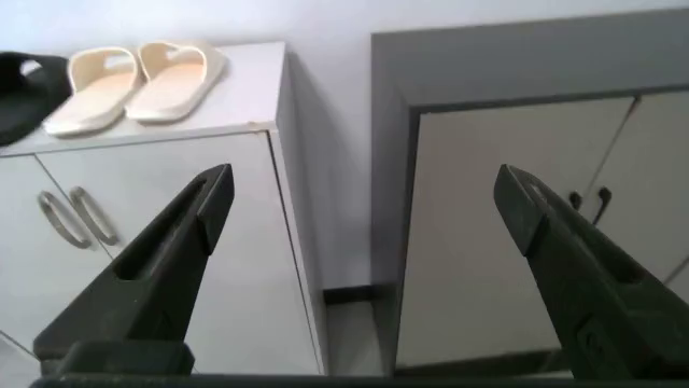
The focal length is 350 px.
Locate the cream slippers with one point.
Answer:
(136,83)

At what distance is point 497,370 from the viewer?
0.778 m
